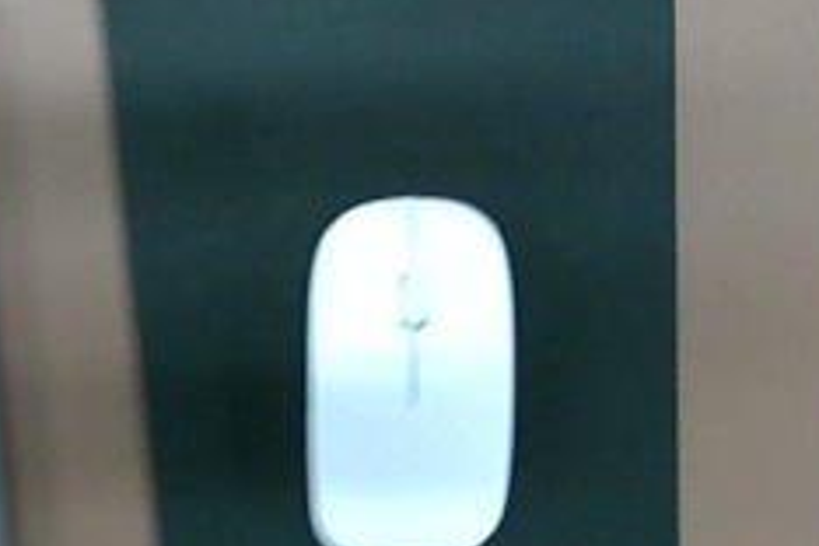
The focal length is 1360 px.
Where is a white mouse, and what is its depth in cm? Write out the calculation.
Position in the image: (414, 344)
Edge pixels: (309, 381), (512, 381)
Span in the image = 512 − 309 = 203 px
Actual span ≈ 6.0 cm
Depth = focal length × actual span ÷ span in the image = 1360 × 6.0 ÷ 203 = 40.2 cm
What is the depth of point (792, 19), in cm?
38.9
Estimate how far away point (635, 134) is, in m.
0.39
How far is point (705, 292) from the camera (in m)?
0.41
